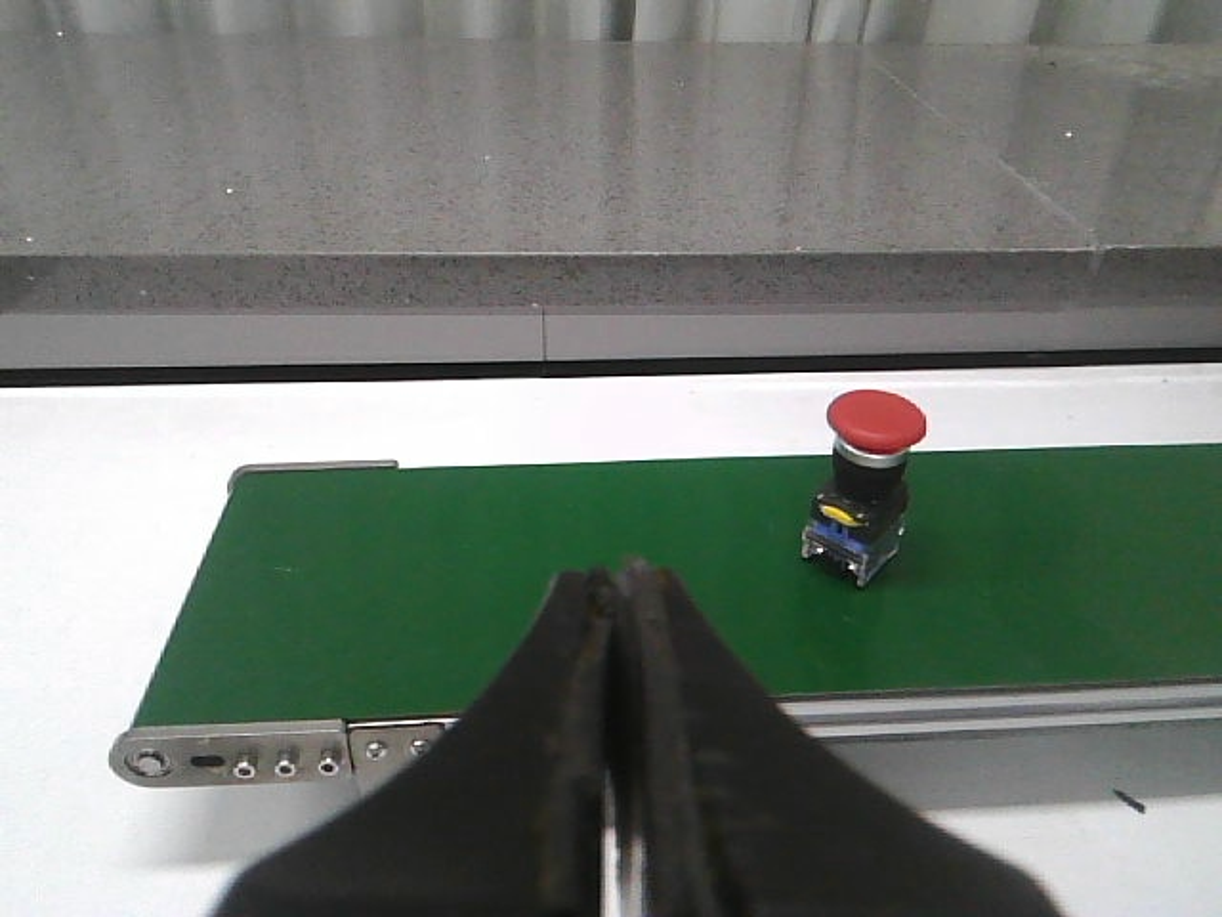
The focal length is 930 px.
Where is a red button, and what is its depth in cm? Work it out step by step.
Position in the image: (875, 421)
Opposite edges: (829, 422), (925, 422)
Span in the image = 925 − 829 = 96 px
True span ≈ 3.6 cm
Distance from the camera = focal length × true span / span in the image = 930 × 3.6 / 96 = 34.9 cm
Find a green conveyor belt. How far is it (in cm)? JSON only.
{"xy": [358, 593], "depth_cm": 38.8}
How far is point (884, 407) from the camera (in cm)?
37.4
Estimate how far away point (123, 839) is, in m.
0.37
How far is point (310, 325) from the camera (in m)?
0.64
